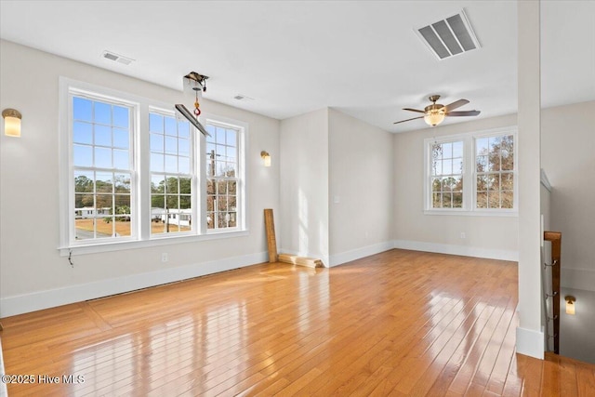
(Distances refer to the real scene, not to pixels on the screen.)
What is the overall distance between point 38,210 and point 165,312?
185 centimetres

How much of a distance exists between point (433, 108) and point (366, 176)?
218 cm

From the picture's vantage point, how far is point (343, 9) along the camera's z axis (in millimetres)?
2633

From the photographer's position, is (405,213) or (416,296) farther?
(405,213)

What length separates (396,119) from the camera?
6.16m

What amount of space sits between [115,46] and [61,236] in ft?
7.48

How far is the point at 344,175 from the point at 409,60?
2.59 m

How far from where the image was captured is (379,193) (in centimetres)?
696

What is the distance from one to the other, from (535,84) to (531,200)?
0.90m

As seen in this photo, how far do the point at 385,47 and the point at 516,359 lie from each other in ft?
10.4

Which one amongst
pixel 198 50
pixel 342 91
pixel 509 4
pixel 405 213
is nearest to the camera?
pixel 509 4

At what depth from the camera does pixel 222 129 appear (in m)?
5.36

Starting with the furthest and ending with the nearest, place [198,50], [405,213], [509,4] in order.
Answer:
1. [405,213]
2. [198,50]
3. [509,4]

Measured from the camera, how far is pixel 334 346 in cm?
245

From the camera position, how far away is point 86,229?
3758mm

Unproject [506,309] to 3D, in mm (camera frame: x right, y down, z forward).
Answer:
(2329, 1234, 3268)

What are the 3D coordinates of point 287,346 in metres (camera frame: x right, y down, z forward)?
(-0.08, 1.24, 2.45)

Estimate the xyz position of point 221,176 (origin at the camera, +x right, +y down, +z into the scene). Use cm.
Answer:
(-137, -40, 529)

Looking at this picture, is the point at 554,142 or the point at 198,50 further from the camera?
the point at 554,142

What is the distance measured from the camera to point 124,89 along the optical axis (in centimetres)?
399

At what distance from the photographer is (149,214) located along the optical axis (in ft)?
14.0

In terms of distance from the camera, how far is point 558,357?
225 cm

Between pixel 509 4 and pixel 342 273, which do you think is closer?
pixel 509 4
